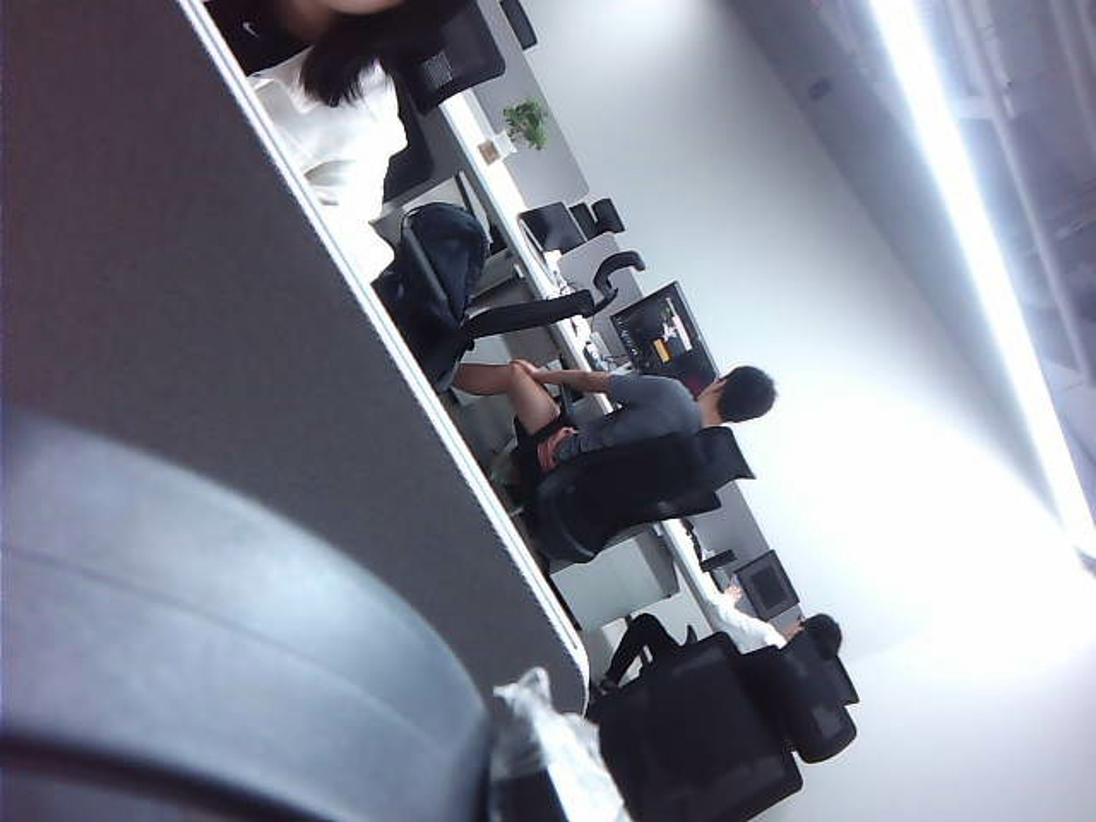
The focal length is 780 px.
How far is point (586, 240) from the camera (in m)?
3.64
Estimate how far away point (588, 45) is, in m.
4.62
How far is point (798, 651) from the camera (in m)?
1.92
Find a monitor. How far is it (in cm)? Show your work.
Location: (656, 326)
Edge pixels: (634, 364), (697, 332)
Span in the image = sqrt((697 - 634)^2 + (364 - 332)^2) = 71 px
Physical span ≈ 31.9 cm
Distance = focal length * physical span / span in the image = 780 * 31.9 / 71 = 350.5 cm
